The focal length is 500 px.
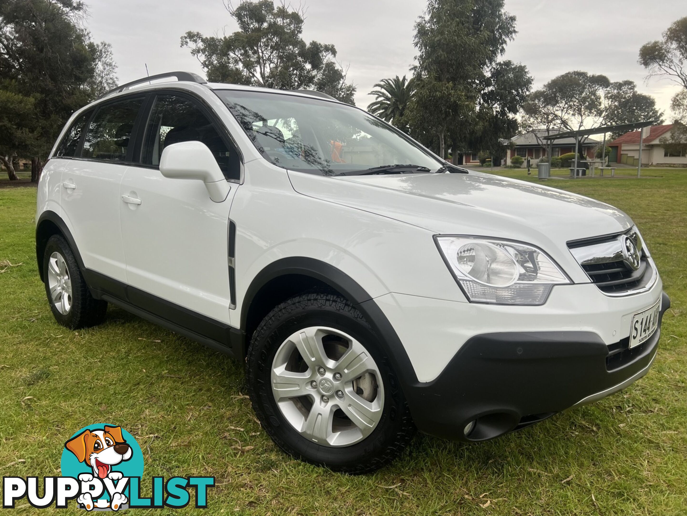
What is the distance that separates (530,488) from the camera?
2067mm

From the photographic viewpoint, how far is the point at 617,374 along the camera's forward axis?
1.82m

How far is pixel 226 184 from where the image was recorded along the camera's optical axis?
238cm

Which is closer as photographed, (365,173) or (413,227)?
(413,227)

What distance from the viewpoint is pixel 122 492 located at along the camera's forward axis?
79.6 inches

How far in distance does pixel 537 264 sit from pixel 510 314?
0.71 ft

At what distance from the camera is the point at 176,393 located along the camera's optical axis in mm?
2828

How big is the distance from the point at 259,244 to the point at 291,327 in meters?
0.39

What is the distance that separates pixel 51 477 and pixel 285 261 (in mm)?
1333

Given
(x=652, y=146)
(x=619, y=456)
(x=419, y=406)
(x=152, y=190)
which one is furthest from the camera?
(x=652, y=146)

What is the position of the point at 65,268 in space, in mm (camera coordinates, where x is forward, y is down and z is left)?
(3752, 77, 2088)

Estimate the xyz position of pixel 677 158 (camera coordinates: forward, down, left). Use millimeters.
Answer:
(50904, -10095, -34005)

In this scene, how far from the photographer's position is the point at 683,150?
156 feet

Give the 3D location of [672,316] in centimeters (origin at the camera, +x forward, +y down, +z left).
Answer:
(407, 48, -268)

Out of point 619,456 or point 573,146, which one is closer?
point 619,456

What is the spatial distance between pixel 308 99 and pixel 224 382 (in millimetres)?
1831

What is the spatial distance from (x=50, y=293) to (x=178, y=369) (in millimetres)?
1577

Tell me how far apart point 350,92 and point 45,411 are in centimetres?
3738

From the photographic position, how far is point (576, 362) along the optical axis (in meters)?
1.68

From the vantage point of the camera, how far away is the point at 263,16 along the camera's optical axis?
108ft

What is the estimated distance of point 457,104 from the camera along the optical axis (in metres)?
22.4

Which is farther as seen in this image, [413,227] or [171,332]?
[171,332]

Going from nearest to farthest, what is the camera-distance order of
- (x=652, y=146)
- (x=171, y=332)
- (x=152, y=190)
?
(x=152, y=190), (x=171, y=332), (x=652, y=146)
